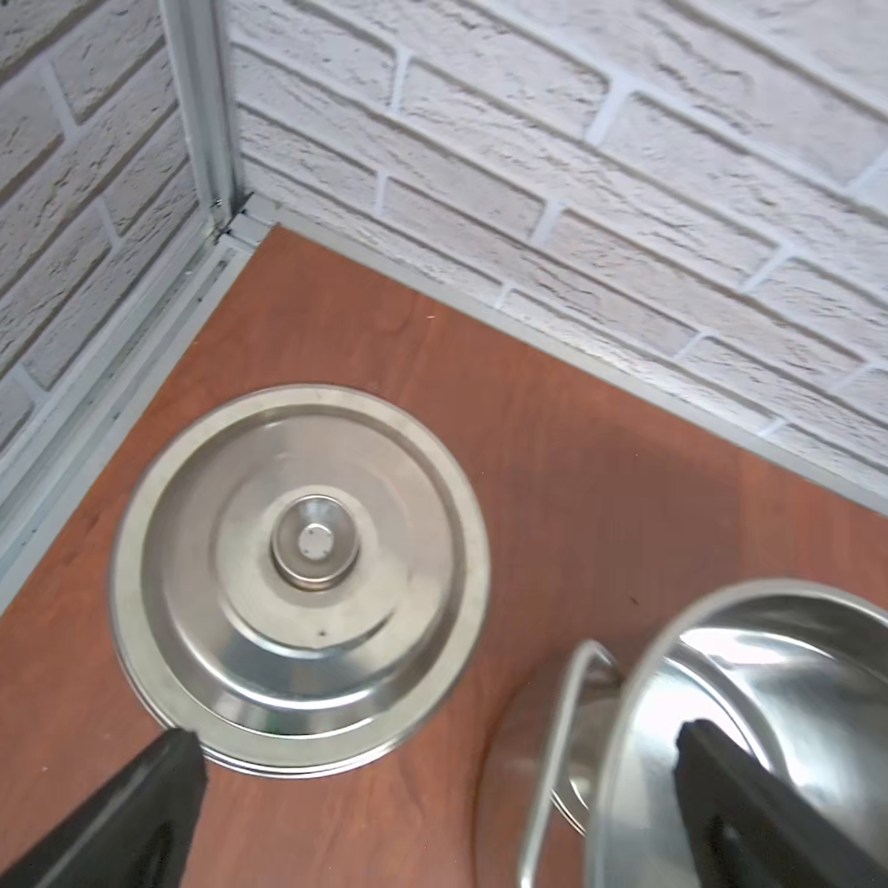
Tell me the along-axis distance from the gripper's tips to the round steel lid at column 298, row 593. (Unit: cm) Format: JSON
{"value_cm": 20.0}

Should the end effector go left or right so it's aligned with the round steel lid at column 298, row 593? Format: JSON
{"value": "left"}

